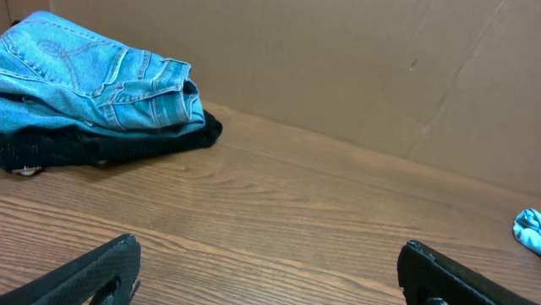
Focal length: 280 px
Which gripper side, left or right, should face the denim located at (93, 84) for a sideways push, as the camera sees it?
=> left
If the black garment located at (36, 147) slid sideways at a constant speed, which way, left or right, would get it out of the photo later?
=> right
